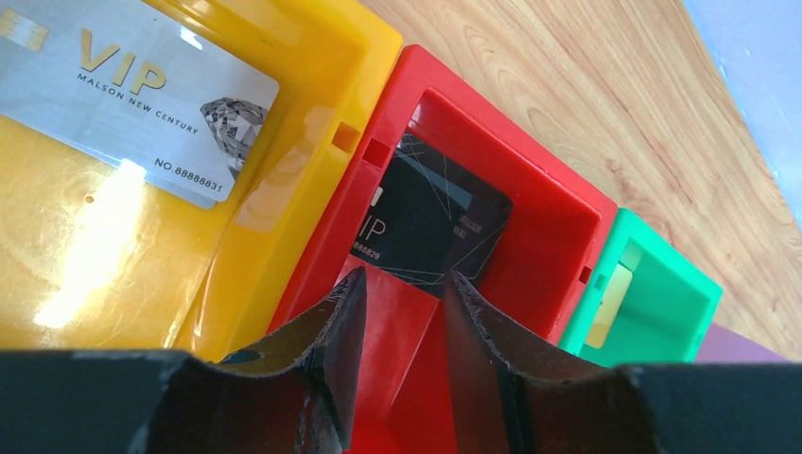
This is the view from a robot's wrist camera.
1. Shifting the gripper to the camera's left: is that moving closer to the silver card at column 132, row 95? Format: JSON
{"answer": "yes"}
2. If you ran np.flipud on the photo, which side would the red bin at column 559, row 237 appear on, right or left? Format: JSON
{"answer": "right"}
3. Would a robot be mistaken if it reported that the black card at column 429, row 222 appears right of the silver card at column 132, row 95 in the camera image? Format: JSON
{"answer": "no"}
